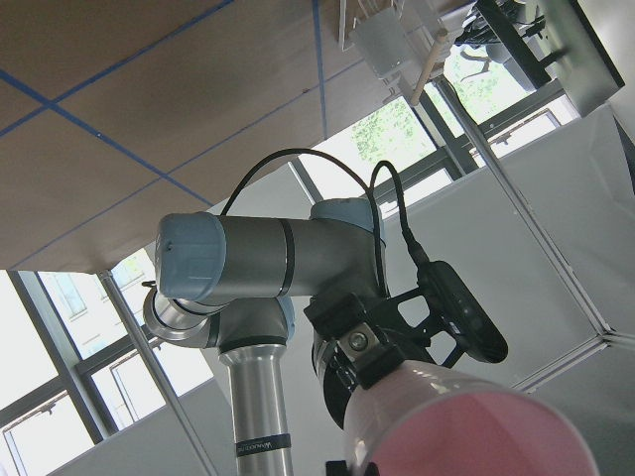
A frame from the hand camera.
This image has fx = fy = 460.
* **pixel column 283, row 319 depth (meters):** 0.667
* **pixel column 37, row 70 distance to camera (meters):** 0.533
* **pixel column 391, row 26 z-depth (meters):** 0.649
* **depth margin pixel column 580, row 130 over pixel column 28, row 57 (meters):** 2.129
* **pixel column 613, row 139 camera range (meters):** 2.642
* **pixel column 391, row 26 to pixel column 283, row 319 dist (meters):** 0.444
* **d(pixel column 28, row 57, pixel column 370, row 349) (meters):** 0.509
